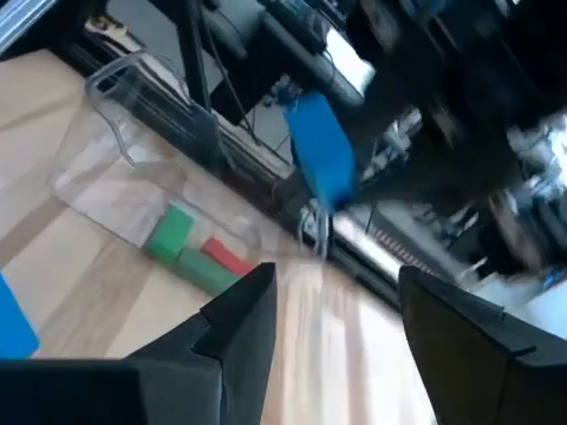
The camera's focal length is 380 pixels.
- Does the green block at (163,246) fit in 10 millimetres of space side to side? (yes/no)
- No
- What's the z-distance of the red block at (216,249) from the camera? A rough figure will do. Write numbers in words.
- Four hundred sixteen millimetres
